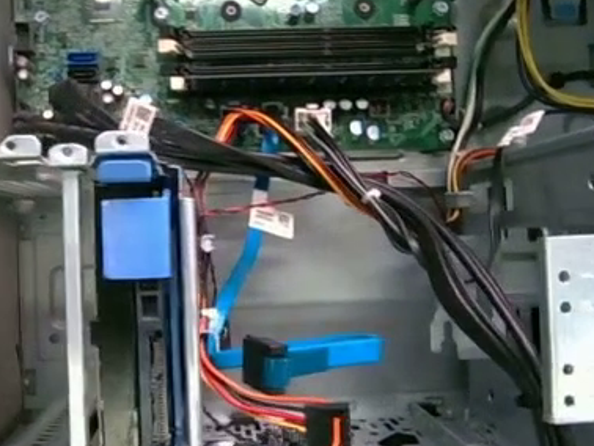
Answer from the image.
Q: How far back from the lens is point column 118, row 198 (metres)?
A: I'd estimate 0.201 metres.
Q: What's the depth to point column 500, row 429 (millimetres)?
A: Somewhere near 323 millimetres.
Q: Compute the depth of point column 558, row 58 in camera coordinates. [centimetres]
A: The depth is 38.0 centimetres.
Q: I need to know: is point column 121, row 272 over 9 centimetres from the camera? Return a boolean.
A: True
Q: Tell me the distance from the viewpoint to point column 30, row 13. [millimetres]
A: Roughly 328 millimetres from the viewpoint.
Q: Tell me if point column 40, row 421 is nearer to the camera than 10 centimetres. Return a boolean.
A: False
